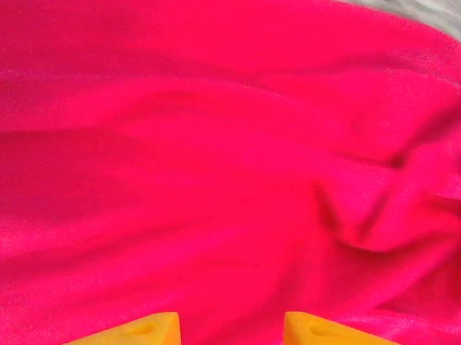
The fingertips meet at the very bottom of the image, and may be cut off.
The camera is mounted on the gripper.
How far is the red cloth @ (x=231, y=153) in front of your fingers, counting only the direction they point? -> Roughly 12.1 centimeters
is it lined up with the red cloth @ (x=231, y=153) within 2 centimeters or not
Yes or no? -> Yes
